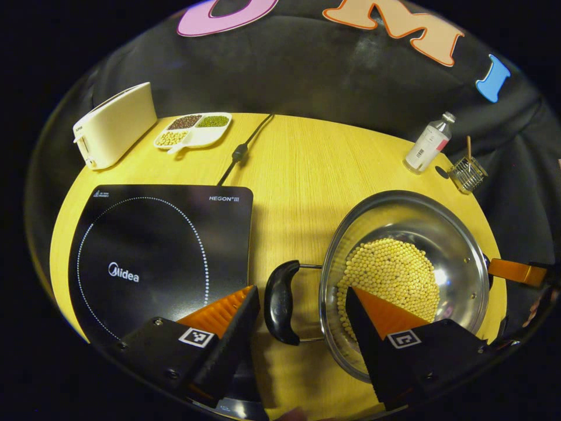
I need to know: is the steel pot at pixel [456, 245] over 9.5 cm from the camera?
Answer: yes
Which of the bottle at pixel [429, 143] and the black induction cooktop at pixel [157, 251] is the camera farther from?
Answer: bottle
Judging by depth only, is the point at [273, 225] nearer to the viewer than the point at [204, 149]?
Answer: yes
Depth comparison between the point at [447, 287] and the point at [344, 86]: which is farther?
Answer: point at [344, 86]
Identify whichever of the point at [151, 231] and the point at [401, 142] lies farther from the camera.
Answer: point at [401, 142]
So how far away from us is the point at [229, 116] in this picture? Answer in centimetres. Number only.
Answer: 36.9
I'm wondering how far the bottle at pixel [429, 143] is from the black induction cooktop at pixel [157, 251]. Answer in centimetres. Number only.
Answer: 47.5
